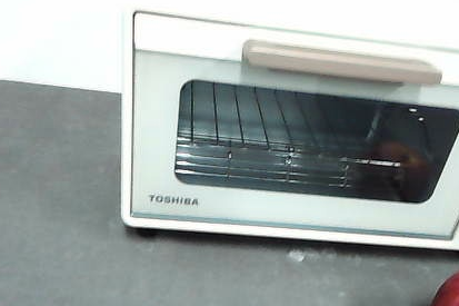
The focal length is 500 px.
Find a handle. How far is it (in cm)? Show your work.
Pixel: (259, 52)
Edges: (244, 52), (441, 76)
Size in pixels = sqrt((441 - 244)^2 + (76 - 52)^2) = 198 px
Physical size: about 13.5 cm
Distance = focal length * physical size / size in pixels = 500 * 13.5 / 198 = 34.1 cm
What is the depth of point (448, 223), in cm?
45.0
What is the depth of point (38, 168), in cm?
52.3
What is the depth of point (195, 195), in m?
0.417
